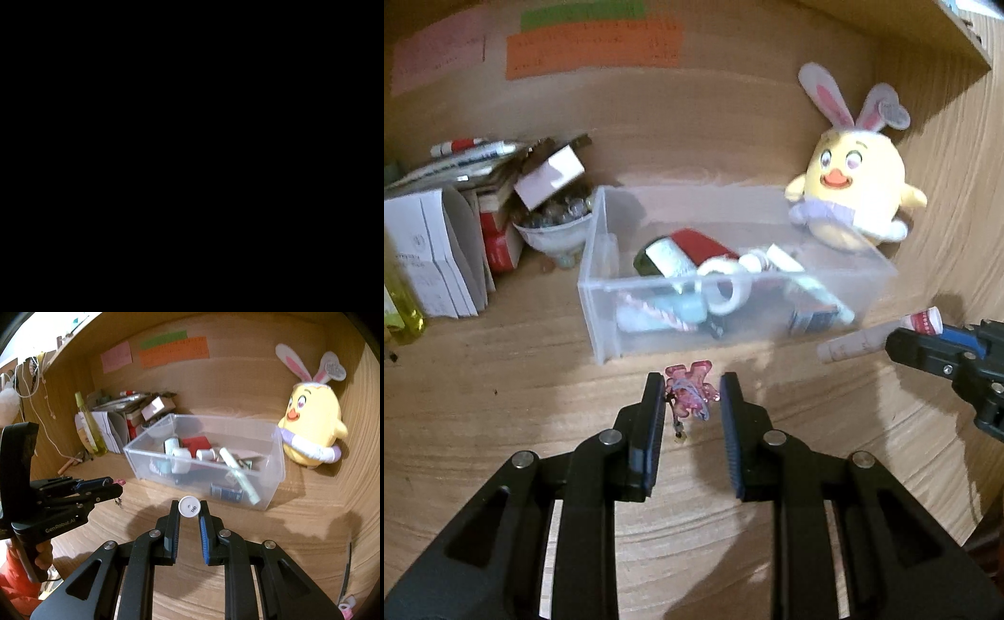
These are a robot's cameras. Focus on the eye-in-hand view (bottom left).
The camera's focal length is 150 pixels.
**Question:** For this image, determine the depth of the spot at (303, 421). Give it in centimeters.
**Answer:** 18.9

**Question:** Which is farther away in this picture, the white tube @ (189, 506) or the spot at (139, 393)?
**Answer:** spot at (139, 393)

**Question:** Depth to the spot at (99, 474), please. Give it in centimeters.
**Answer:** 33.9

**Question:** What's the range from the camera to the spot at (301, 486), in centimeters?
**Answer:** 21.1

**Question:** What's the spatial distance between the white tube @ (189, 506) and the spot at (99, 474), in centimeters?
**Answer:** 32.5

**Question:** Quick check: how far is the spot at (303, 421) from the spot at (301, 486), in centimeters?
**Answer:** 12.0

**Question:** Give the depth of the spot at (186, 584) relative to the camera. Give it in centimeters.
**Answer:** 13.4

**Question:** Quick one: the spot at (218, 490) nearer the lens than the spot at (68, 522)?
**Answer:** No

